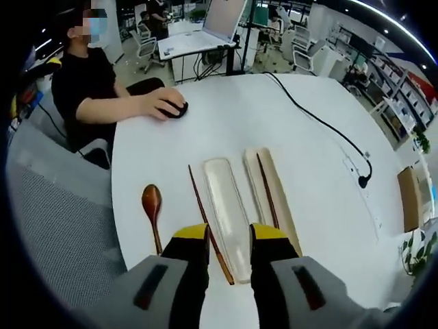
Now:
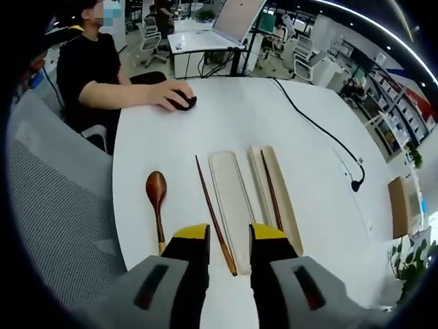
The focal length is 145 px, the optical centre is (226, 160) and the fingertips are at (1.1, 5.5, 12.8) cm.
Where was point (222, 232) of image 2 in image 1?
[217, 241]
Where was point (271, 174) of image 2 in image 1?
[268, 178]
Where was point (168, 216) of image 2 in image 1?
[164, 227]
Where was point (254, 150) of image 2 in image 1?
[249, 154]
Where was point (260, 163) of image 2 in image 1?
[256, 167]
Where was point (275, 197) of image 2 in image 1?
[272, 202]
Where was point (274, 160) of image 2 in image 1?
[270, 163]
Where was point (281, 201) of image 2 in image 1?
[279, 206]
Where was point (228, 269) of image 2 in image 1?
[225, 278]
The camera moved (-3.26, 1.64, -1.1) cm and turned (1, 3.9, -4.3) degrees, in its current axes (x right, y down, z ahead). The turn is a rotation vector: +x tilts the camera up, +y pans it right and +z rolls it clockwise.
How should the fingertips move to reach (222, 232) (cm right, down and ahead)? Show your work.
In image 1: (217, 241)
Lens distortion: too large to triangulate
Depth by eye ≈ 22.0 cm
Right of the camera ≈ -0.6 cm
Down from the camera ≈ 11.9 cm
From the fingertips = (right, down, depth) − fingertips = (-0.6, 11.9, 22.0) − (1.1, 5.5, 12.8) = (-1.7, 6.4, 9.2) cm
Between the fingers? no
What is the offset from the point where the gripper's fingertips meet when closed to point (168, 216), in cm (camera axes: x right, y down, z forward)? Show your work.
In image 1: (164, 227)
Lens distortion: too large to triangulate
Depth by eye ≈ 21.9 cm
Right of the camera ≈ -9.8 cm
Down from the camera ≈ 9.4 cm
From the fingertips = (right, down, depth) − fingertips = (-9.8, 9.4, 21.9) − (1.1, 5.5, 12.8) = (-10.9, 3.9, 9.1) cm
Between the fingers? no
